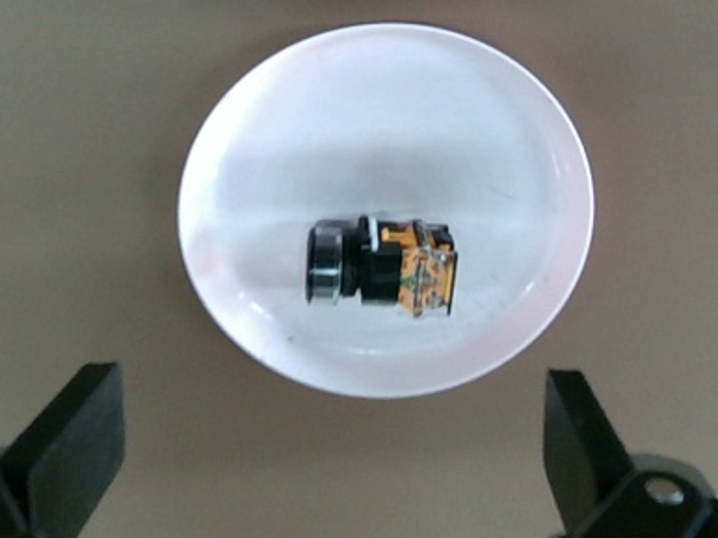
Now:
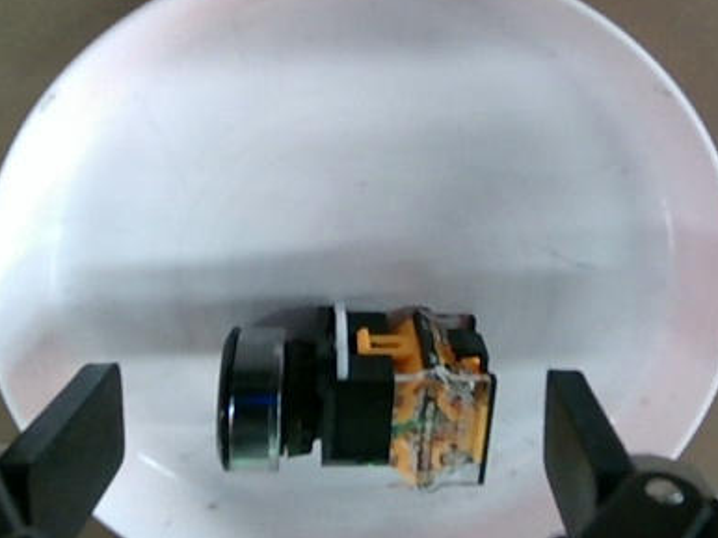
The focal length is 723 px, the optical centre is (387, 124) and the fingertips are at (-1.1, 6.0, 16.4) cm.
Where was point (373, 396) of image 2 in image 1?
[390, 263]
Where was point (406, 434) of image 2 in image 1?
[408, 284]
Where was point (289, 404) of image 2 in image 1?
[344, 267]
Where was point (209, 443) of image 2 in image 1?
[295, 296]
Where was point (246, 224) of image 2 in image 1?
[319, 169]
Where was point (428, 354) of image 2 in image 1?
[421, 242]
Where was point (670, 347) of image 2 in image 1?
[559, 246]
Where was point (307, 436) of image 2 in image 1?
[354, 284]
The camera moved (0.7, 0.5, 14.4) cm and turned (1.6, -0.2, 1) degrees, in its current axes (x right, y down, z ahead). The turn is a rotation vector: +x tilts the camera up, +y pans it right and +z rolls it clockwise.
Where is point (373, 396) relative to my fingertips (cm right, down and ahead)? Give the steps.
In image 1: (390, 263)
Lens distortion: small
Without the rotation = (390, 263) rotated by (-1.6, 0.2, -1) degrees = (395, 284)
Parallax in y = 284 - 396 = -112 px
Pixels from centre = 284 - 124 = 160 px
Depth = (focal length × move down - pixels from centre × move ahead) / parallax = (723 × 0.5 - 160 × 14.4) / (-112) = (361.5 - 2304) / (-112) = -1942.5 / (-112) = 17.3 cm
Right of the camera = (x - centre x) × depth / focal length = (373 - 387) × 17.3 / 723 = -0.3 cm
Down from the camera = (y - centre y) × depth / focal length = (396 - 124) × 17.3 / 723 = 6.5 cm
From the fingertips = (right, down, depth) - fingertips = (-0.3, 6.5, 17.3) - (-1.1, 6.0, 16.4) = (0.8, 0.5, 0.9) cm
If I closed now, would that point be between the fingertips? maybe
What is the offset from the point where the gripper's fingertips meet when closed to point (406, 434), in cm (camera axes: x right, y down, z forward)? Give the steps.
In image 1: (408, 284)
Lens distortion: small
Without the rotation = (408, 284) rotated by (-1.6, 0.2, -1) degrees = (414, 305)
Parallax in y = 305 - 434 = -129 px
Pixels from centre = 305 - 124 = 181 px
Depth = (focal length × move down - pixels from centre × move ahead) / parallax = (723 × 0.5 - 181 × 14.4) / (-129) = (361.5 - 2606.4) / (-129) = -2244.9 / (-129) = 17.4 cm
Right of the camera = (x - centre x) × depth / focal length = (406 - 387) × 17.4 / 723 = 0.5 cm
Down from the camera = (y - centre y) × depth / focal length = (434 - 124) × 17.4 / 723 = 7.5 cm
From the fingertips = (right, down, depth) - fingertips = (0.5, 7.5, 17.4) - (-1.1, 6.0, 16.4) = (1.6, 1.5, 1.0) cm
If I closed now, would that point be between the fingertips? maybe
